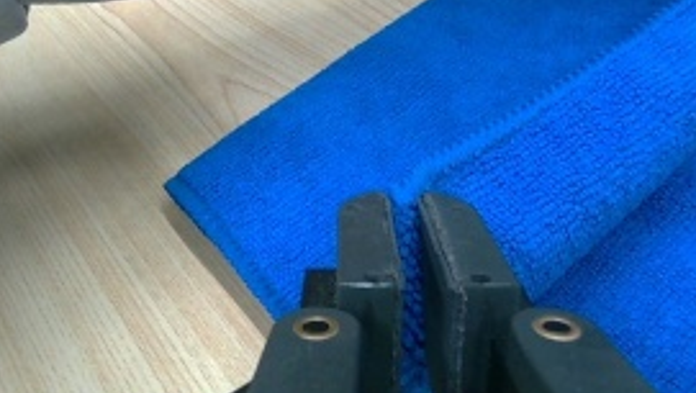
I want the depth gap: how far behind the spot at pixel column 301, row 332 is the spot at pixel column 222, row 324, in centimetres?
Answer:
8.5 centimetres
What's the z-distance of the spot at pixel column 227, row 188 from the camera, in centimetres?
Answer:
16.7 centimetres
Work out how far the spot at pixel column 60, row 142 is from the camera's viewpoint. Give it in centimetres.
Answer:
20.6 centimetres
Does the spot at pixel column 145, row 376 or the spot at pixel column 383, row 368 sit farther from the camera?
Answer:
the spot at pixel column 145, row 376
